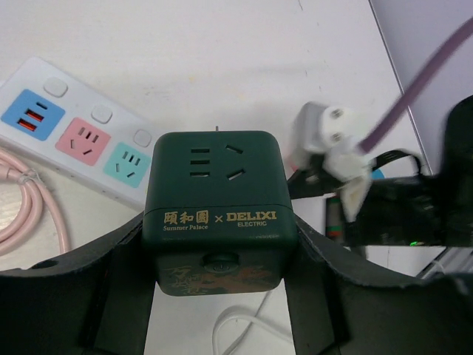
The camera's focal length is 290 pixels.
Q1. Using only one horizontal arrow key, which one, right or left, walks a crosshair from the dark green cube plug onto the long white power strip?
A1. left

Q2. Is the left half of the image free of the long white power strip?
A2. no

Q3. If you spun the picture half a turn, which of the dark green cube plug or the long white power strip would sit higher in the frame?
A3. the dark green cube plug

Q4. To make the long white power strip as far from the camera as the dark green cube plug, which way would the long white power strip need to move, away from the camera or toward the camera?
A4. toward the camera

